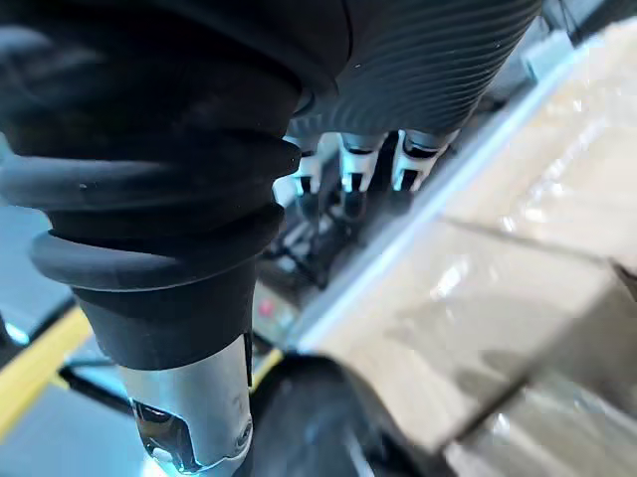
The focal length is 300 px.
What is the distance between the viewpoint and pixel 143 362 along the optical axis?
0.224 ft

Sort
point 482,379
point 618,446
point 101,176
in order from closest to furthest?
point 101,176 → point 618,446 → point 482,379

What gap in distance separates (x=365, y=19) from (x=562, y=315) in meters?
0.134

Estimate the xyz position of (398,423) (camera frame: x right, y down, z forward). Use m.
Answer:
(0.040, 0.079, 0.138)

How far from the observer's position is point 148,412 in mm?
76

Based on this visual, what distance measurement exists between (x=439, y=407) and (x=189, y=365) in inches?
4.37

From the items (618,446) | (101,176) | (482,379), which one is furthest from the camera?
(482,379)

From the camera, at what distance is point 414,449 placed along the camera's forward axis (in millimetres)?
124

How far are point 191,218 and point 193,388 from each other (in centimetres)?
4.5

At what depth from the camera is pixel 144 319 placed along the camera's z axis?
0.208ft

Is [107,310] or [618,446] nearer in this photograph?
[107,310]

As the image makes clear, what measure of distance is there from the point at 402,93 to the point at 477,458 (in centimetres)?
12.4

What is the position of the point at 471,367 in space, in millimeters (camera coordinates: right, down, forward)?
(71, 52, 134)

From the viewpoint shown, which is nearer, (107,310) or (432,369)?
(107,310)

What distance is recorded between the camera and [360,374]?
0.574 ft

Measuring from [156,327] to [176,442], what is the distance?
3.8cm

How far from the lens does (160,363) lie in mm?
69

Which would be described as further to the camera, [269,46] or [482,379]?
[482,379]

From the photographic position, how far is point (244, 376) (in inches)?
3.32

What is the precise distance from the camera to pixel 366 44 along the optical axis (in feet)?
0.188

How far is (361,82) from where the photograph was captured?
7.1cm

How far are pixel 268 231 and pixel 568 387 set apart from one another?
12.4 centimetres

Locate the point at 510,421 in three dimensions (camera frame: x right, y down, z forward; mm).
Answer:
(73, 63, 110)
